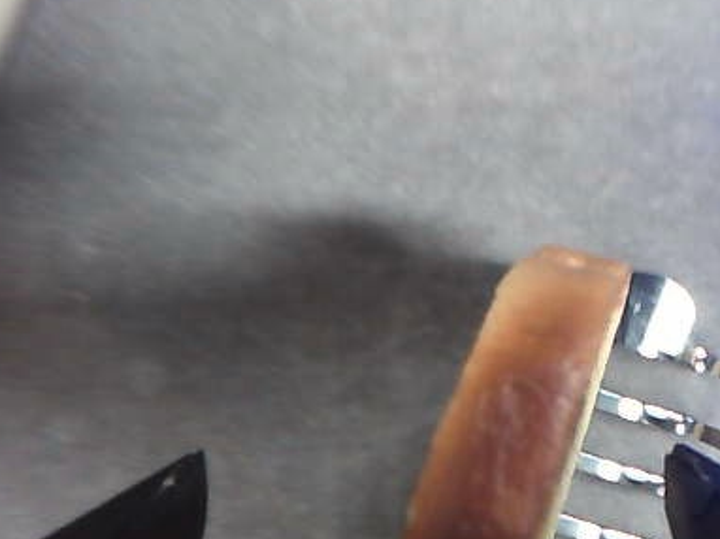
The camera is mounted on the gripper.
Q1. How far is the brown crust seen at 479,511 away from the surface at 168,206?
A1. 6.0 inches

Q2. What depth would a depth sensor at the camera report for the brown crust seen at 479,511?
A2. 5.3 inches

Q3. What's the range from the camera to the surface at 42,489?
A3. 10.1 inches

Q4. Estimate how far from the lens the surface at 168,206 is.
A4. 10.1 inches

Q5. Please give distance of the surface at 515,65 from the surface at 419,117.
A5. 1.3 inches

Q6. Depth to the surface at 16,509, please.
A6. 10.1 inches

